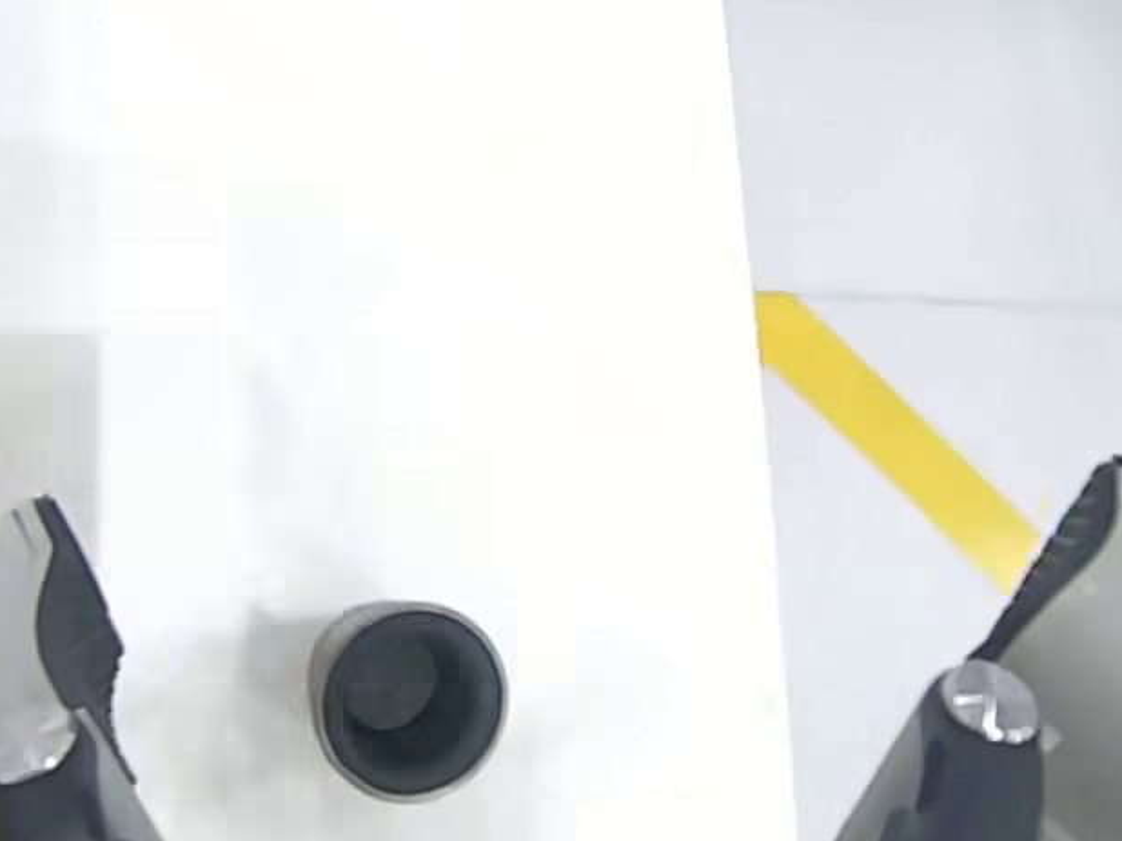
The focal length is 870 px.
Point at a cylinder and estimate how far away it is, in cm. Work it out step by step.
Pixel: (411, 703)
Endpoints: (406, 603), (406, 800)
Span in pixels = 800 - 603 = 197 px
Actual span ≈ 5.0 cm
Depth = focal length * actual span / span in pixels = 870 * 5.0 / 197 = 22.1 cm
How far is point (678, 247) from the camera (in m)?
0.341
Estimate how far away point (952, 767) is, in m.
0.072
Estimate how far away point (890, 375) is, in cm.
102.1
